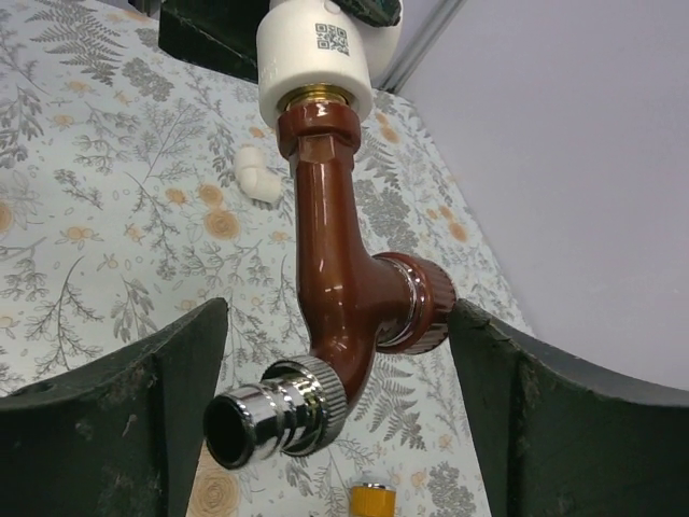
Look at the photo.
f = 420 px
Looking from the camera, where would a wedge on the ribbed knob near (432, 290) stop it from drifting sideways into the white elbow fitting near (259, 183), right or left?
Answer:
Left
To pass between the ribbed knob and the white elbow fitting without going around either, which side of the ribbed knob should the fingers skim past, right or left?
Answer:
Left
